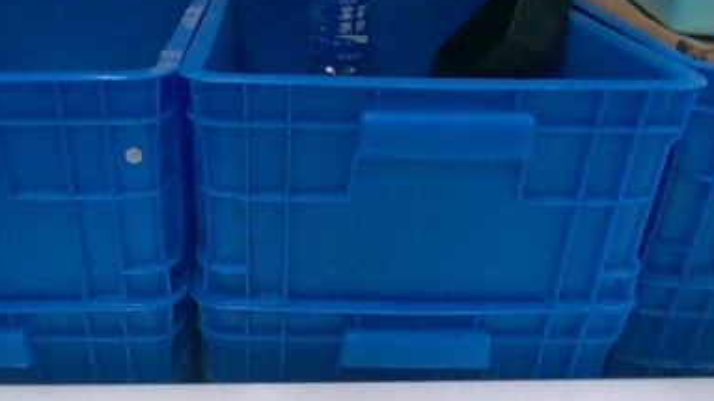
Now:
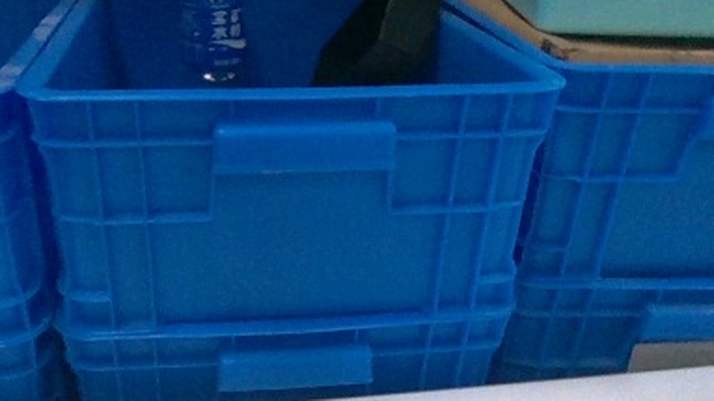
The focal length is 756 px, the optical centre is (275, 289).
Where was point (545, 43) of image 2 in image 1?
[680, 44]
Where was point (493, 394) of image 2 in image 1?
[608, 387]
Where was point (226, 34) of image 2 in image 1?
[351, 29]
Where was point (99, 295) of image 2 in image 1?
[236, 267]
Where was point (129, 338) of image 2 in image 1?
[261, 310]
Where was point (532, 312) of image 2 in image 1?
[650, 310]
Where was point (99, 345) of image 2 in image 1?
[232, 315]
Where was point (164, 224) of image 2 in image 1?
[304, 203]
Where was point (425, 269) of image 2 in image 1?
[550, 260]
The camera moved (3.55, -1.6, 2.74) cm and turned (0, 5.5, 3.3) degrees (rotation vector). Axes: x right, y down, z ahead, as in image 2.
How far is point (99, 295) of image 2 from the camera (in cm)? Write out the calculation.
Same point in image 1: (236, 267)
Lens distortion: small
Corrected for the turn = (236, 267) rotated by (0, -5.5, -3.3) degrees = (161, 271)
Disparity in x = 161 - 99 = 62 px
Pixels from centre = 161 - 275 = -114 px
Depth = (focal length * move right - pixels from centre * move ahead) / disparity = (756 * 3.55 - (-114) * 2.74) / 62 = (2683.8 - (-312.36)) / 62 = 2996.16 / 62 = 48.3 cm
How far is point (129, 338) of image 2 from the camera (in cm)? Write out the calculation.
Same point in image 1: (261, 310)
Lens distortion: small
Corrected for the turn = (261, 310) rotated by (0, -5.5, -3.3) degrees = (189, 313)
Disparity in x = 189 - 129 = 60 px
Pixels from centre = 189 - 275 = -86 px
Depth = (focal length * move right - pixels from centre * move ahead) / disparity = (756 * 3.55 - (-86) * 2.74) / 60 = (2683.8 - (-235.64)) / 60 = 2919.44 / 60 = 48.7 cm
